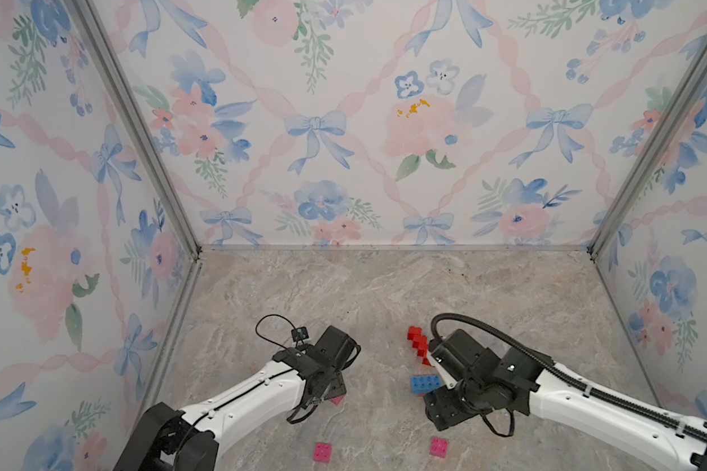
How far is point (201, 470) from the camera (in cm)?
42.8
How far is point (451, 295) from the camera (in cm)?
113.0
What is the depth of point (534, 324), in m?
1.07
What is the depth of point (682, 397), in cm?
92.3
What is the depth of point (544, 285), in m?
1.15
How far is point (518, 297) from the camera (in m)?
1.13
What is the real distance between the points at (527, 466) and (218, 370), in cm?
70.6
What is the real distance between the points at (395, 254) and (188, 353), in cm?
60.9
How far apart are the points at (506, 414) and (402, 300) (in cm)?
37.9
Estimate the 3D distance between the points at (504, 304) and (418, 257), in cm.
27.4
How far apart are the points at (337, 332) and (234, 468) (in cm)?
38.2
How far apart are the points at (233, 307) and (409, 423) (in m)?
0.54
